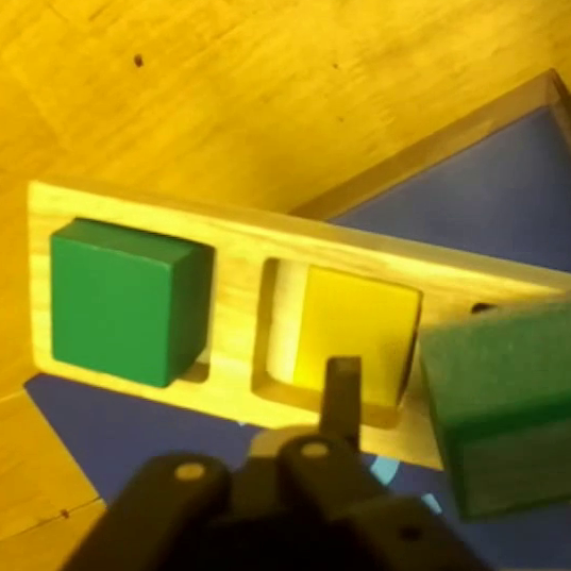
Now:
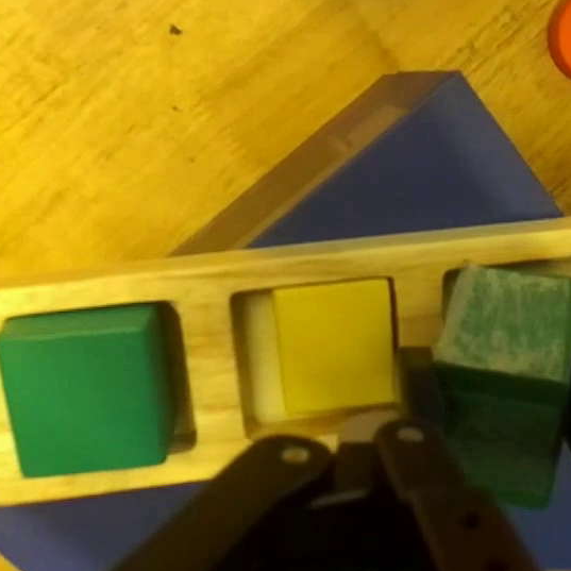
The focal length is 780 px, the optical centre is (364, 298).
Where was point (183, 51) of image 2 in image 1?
[353, 11]
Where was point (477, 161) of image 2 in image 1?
[548, 203]
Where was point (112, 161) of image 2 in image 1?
[269, 105]
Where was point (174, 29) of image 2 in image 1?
out of view
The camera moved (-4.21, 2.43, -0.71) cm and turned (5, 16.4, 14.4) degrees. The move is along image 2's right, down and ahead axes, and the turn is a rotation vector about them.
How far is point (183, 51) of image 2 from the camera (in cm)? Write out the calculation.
In image 1: (353, 11)
Lens distortion: small
Without the rotation = (353, 11) rotated by (-5, -16.4, -14.4) degrees = (62, 112)
Shift in x = 62 - 183 = -121 px
Pixels from centre = 62 - 364 = -302 px
Depth = (focal length * move right - pixels from centre * move ahead) / shift = (780 * (-4.21) - (-302) * (-0.71)) / (-121) = (-3283.8 - 214.42) / (-121) = -3498.22 / (-121) = 28.9 cm
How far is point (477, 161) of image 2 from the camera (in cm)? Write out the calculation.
In image 1: (548, 203)
Lens distortion: small
Without the rotation = (548, 203) rotated by (-5, -16.4, -14.4) degrees = (303, 259)
Shift in x = 303 - 477 = -174 px
Pixels from centre = 303 - 364 = -61 px
Depth = (focal length * move right - pixels from centre * move ahead) / shift = (780 * (-4.21) - (-61) * (-0.71)) / (-174) = (-3283.8 - 43.31) / (-174) = -3327.11 / (-174) = 19.1 cm
